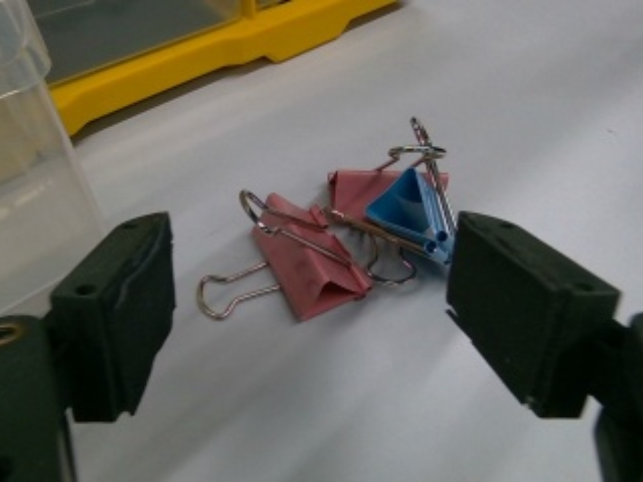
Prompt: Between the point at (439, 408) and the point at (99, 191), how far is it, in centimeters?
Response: 15 centimeters

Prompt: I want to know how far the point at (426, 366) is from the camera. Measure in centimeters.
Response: 14 centimeters

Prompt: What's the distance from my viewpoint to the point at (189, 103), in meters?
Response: 0.22 meters

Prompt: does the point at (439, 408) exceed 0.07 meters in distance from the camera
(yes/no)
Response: yes

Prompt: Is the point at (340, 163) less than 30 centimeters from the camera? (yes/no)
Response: yes

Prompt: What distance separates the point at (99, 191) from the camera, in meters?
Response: 0.17 meters

